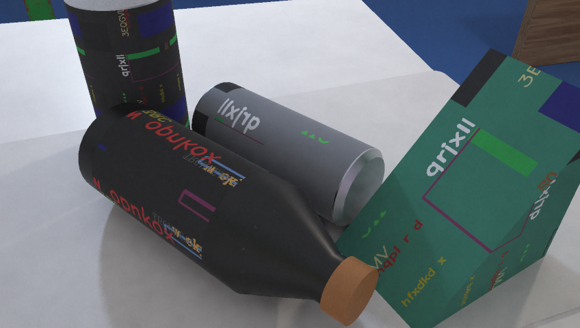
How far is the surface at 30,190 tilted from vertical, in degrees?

90

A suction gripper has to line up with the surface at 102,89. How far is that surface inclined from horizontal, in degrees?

90

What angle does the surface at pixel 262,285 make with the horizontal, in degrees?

88

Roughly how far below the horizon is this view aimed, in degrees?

38

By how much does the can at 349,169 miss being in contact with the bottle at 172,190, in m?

0.014

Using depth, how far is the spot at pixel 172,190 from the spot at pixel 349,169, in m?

0.098

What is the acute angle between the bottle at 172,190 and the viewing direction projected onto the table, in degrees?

51

